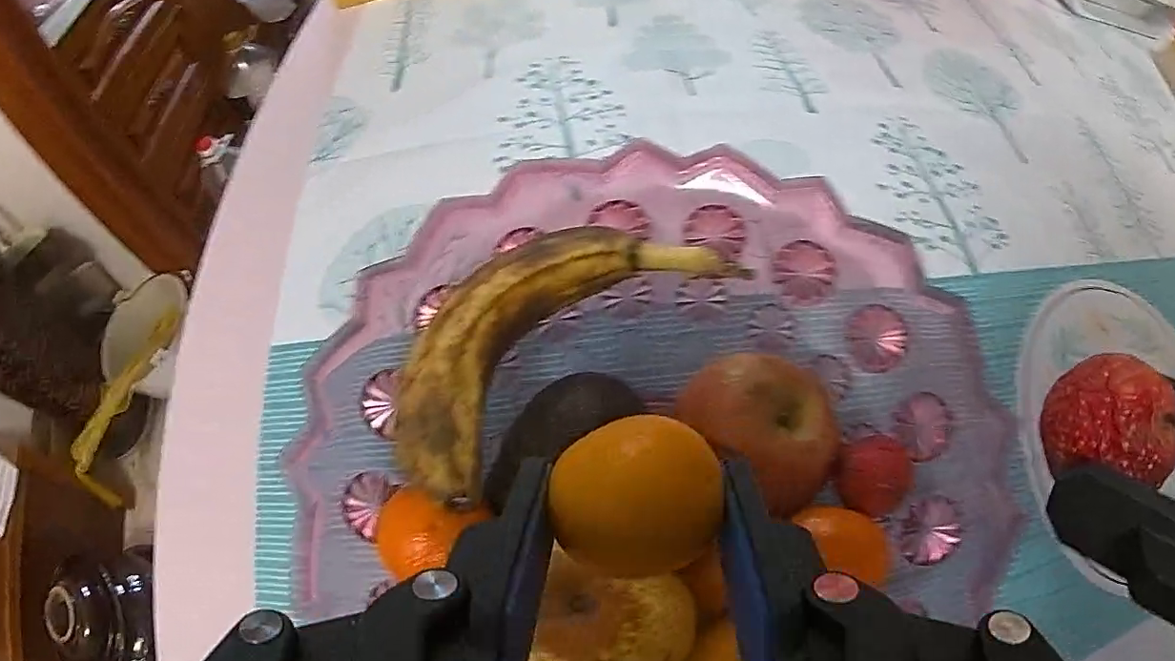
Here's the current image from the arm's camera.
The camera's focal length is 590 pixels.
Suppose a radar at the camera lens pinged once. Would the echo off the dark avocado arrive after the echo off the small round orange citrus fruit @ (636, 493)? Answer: yes
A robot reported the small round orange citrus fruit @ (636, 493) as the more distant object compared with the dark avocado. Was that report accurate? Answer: no
